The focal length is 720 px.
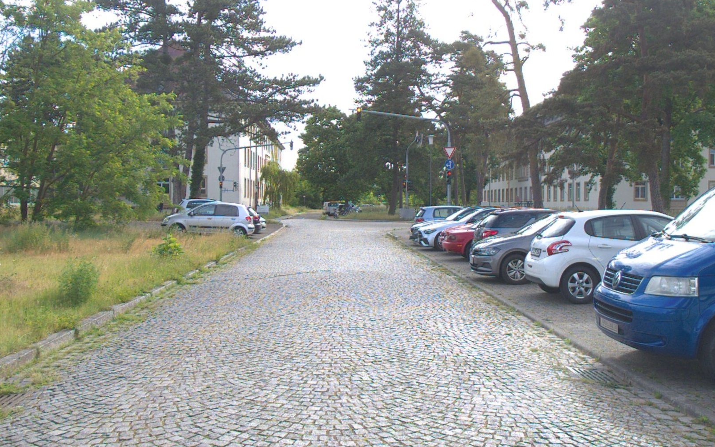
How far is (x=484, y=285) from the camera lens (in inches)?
573

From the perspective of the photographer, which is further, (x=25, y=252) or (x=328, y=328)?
(x=25, y=252)

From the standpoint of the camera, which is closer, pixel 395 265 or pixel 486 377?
pixel 486 377

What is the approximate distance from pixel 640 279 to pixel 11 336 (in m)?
6.56

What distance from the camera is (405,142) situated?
7600 cm

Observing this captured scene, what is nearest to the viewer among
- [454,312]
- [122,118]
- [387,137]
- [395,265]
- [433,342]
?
[433,342]

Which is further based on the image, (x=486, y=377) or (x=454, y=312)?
(x=454, y=312)

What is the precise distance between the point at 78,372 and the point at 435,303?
6.00 m

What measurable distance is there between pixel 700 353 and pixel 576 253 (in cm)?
547

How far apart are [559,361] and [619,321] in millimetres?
806

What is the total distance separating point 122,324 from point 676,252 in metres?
7.01

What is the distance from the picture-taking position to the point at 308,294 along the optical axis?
40.2 feet

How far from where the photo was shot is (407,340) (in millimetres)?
8187

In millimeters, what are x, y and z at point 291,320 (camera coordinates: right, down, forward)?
(-868, 1208, 9394)

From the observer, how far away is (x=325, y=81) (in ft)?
168

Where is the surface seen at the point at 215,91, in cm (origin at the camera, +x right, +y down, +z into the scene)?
(-1011, -893, 5081)

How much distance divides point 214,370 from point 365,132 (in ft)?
218

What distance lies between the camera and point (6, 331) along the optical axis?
7.88m

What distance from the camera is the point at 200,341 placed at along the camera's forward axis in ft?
26.6

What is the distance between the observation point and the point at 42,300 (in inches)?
382

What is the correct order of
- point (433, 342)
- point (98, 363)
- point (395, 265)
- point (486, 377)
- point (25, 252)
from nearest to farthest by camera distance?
point (486, 377)
point (98, 363)
point (433, 342)
point (395, 265)
point (25, 252)

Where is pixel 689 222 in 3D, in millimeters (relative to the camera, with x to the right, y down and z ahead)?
(3731, -15, 8075)

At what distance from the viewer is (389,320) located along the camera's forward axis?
31.5 feet
